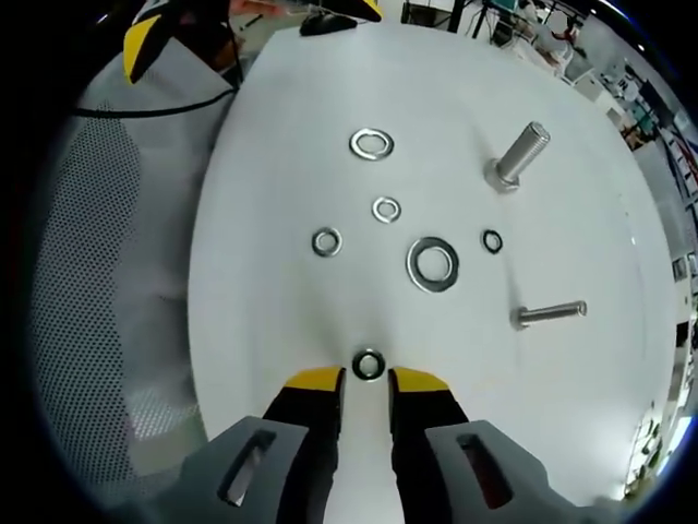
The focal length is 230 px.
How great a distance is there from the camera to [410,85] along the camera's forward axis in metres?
0.189

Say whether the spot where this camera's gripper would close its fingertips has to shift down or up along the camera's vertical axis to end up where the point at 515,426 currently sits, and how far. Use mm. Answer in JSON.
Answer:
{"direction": "down", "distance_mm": 55}

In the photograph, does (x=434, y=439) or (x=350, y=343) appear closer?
(x=434, y=439)

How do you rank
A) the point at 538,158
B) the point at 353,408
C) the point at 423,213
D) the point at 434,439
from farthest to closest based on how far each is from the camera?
the point at 538,158 > the point at 423,213 > the point at 353,408 > the point at 434,439

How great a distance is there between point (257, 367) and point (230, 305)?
0.043 metres

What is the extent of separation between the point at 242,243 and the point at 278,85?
0.632ft

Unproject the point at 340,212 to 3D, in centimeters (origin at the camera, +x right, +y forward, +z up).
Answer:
(-1.1, 14.6, 3.6)

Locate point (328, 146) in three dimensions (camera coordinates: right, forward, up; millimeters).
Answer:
(-22, 161, 93)

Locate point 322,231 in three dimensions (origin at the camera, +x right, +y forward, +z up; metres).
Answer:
(-0.022, 0.143, 0.022)

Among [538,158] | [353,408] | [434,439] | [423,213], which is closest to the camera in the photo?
[434,439]

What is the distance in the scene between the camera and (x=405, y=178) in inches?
6.08

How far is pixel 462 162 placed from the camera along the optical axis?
0.529 feet

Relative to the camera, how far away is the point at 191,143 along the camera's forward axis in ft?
0.513

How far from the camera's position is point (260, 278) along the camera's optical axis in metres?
0.135

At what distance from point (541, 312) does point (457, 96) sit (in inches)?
9.18

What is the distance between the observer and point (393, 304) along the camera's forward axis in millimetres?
133

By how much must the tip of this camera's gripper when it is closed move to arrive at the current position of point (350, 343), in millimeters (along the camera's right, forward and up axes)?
(-8, 1, 19)

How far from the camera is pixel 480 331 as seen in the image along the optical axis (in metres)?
0.129

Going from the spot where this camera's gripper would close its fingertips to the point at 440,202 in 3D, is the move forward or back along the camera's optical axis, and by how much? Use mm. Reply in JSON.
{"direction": "forward", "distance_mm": 25}

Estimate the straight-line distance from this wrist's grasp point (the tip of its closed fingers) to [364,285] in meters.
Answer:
0.052

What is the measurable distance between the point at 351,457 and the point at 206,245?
6.79 inches

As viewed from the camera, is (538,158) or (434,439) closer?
(434,439)

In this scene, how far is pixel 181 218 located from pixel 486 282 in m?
0.243

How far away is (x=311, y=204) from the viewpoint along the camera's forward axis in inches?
5.81

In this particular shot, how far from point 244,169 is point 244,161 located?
0.010 meters

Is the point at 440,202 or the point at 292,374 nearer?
the point at 292,374

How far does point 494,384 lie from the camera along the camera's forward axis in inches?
4.71
